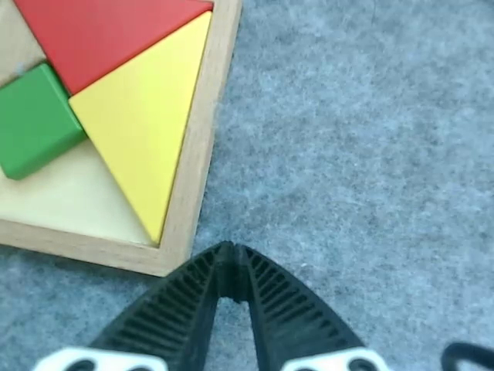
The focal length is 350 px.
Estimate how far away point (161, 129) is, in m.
0.134
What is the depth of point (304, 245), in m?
0.135
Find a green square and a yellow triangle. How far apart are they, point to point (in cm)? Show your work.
Green square: at (40, 127), depth ≈ 13.6 cm
Yellow triangle: at (133, 112), depth ≈ 13.5 cm
Gap across the image ≈ 3.7 cm
Depth gap = 13.6 - 13.5 = 0.1 cm
Distance = sqrt(gap across the image^2 + depth gap^2) = sqrt(3.7^2 + 0.1^2) = 3.7 cm
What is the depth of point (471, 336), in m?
0.128
